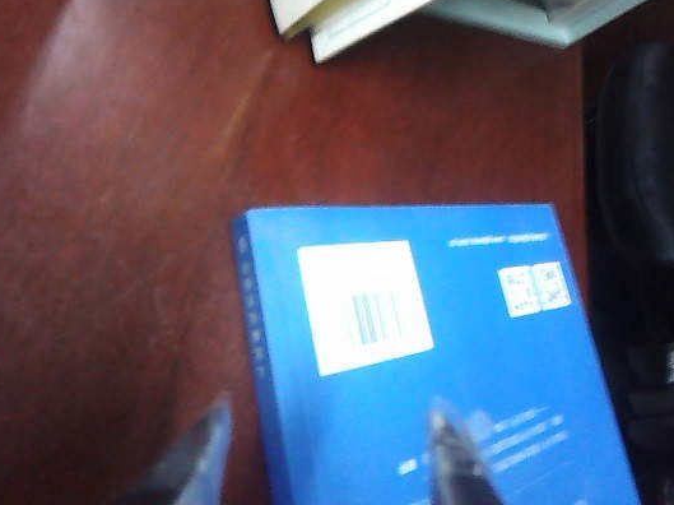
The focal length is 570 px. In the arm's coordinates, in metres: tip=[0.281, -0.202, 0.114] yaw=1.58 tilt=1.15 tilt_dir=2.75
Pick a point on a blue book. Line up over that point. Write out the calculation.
Blue book: at (447, 365)
Spot straight below the gripper: (192, 458)
Gap right in the image ≈ 0.087 m
Gap up in the image ≈ 0.037 m
Image right, in the arm's axes = (cos(yaw), sin(yaw)) = (cos(1.58), sin(1.58)) = (-0.009, 1.000)
Image up, in the arm's axes = (-sin(yaw), cos(yaw)) = (-1.000, -0.009)
Move = gap right × image right + gap up × image up = 0.087 × (-0.009, 1.000) + 0.037 × (-1.000, -0.009) = (-0.038, 0.087) m
Target = tip + move = (0.281, -0.202) + (-0.038, 0.087) = (0.243, -0.115) m
Length of the move = √((-0.038)² + 0.087²) = 0.095 m
Already lined up (within 0.02 m)? 0.095 ≥ 0.02, so no
